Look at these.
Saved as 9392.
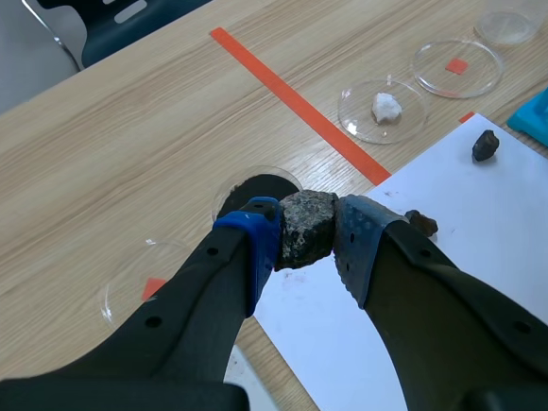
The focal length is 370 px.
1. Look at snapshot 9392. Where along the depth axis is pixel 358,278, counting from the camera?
~13 cm
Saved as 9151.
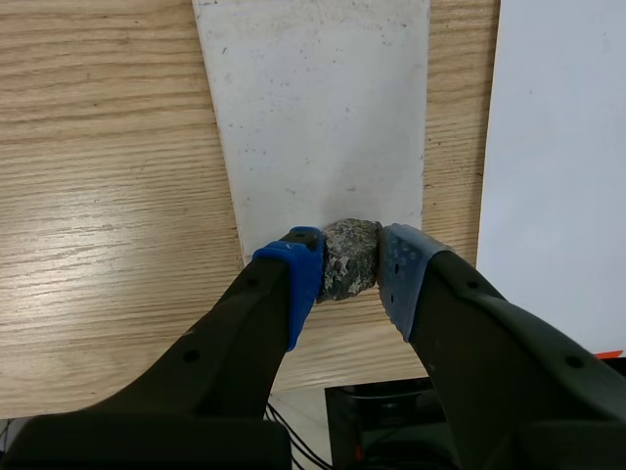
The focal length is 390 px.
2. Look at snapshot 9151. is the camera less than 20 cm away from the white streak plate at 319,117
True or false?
true
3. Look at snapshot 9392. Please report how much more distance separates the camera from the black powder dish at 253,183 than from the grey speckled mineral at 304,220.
~22 cm
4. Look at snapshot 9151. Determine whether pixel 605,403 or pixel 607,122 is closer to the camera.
pixel 605,403
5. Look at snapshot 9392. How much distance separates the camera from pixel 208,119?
~41 cm
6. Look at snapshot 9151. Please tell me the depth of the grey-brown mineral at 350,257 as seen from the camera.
~14 cm
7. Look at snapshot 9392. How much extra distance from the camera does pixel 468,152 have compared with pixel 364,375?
~9 cm
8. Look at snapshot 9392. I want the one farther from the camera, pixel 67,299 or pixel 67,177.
pixel 67,177
